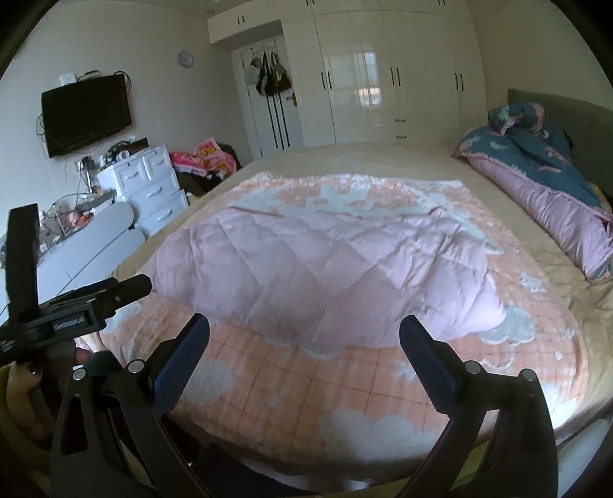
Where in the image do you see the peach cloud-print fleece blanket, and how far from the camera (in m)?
(307,395), 0.262 m

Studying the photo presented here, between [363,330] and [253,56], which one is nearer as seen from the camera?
[363,330]

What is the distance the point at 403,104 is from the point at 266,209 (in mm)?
2473

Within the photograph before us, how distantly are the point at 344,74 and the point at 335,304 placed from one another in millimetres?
2817

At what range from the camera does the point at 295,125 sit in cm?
305.5

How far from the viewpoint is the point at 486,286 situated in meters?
0.215

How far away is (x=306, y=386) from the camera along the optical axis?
271 mm

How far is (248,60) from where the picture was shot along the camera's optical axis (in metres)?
2.570

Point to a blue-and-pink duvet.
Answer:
(544,184)

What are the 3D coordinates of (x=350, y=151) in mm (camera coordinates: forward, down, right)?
(1474, -684, 312)

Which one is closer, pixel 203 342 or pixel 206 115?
pixel 203 342

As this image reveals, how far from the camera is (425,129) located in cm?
223.8

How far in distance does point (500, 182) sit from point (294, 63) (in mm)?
2590

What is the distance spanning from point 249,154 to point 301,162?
252.0 cm

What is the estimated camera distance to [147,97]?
1.438m

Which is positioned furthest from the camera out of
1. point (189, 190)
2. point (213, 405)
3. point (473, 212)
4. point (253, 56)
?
point (253, 56)

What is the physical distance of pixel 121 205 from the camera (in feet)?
3.659

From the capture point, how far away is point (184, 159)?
173.6cm

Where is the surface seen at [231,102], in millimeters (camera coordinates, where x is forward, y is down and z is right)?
(2803, -2183, -1060)

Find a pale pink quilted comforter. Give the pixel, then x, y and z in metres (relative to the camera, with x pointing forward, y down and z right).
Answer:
(318,268), at (0.316, 0.022, 0.018)
